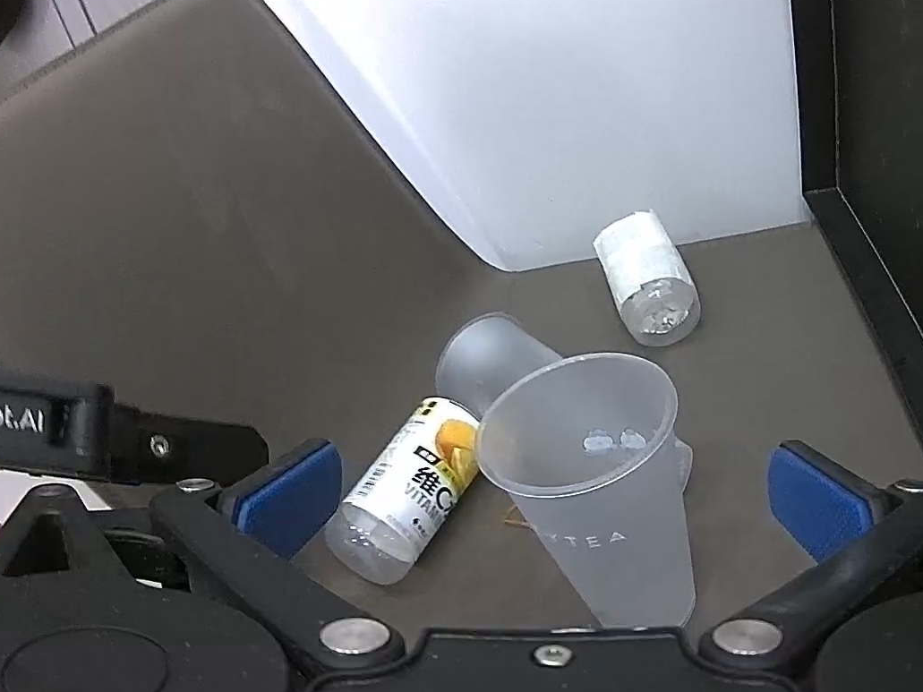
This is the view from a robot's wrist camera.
If sunlight bounced off a mirror at the frosted plastic cup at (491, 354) and landed on the small white-wrapped bottle at (650, 285), which way in the frame would the reflected light travel, right or left?
right
Reading the scene left to right like a line of text, which comes first, the small white-wrapped bottle at (650, 285) or the frosted plastic cup?
the frosted plastic cup
